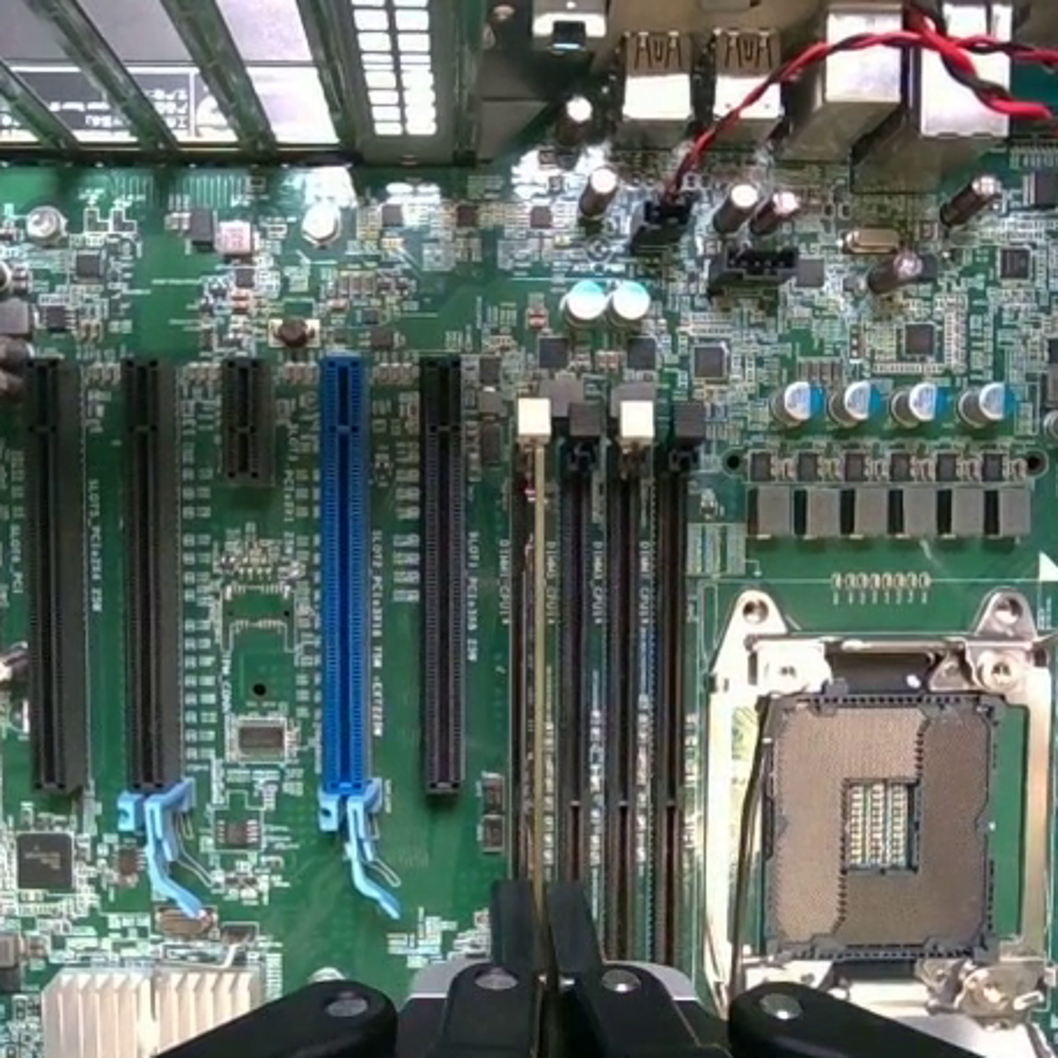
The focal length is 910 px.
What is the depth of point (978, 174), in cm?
19.5
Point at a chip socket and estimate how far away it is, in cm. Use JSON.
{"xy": [880, 781], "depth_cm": 19.9}
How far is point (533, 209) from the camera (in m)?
0.195
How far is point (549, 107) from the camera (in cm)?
19.3
